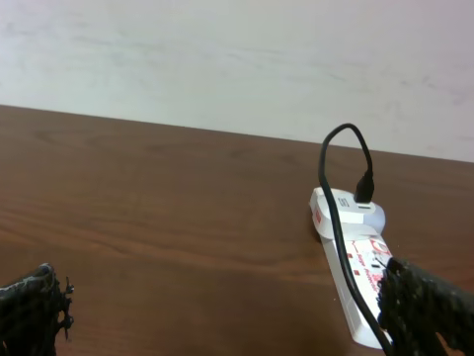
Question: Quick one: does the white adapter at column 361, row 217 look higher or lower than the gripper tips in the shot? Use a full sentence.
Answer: In the shot, the white adapter at column 361, row 217 appears higher than the gripper tips.

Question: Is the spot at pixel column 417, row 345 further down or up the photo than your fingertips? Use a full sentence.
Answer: In the photo, the spot at pixel column 417, row 345 appears further down.

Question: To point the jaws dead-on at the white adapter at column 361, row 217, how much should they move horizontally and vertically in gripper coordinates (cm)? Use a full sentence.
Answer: Move the gripper 15.2cm to the right and 10.4cm down.

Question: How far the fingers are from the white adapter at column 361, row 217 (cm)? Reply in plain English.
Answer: Distance from the fingertips to the white adapter at column 361, row 217: 28.0cm.

